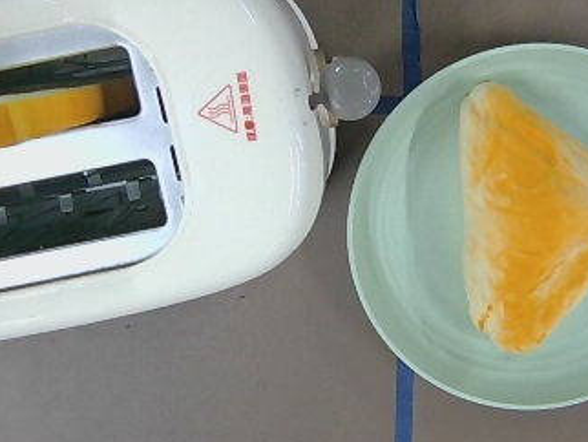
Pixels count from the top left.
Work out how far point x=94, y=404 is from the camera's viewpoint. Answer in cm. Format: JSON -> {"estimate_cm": 50.1}
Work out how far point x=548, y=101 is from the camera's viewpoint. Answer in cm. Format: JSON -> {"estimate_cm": 44.1}
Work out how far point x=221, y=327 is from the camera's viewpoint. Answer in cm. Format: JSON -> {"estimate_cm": 48.7}
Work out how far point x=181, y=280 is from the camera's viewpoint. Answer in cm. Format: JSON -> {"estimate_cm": 31.8}
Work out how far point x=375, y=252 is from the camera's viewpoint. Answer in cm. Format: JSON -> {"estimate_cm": 45.8}
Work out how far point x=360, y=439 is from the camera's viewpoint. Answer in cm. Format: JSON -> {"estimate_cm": 49.6}
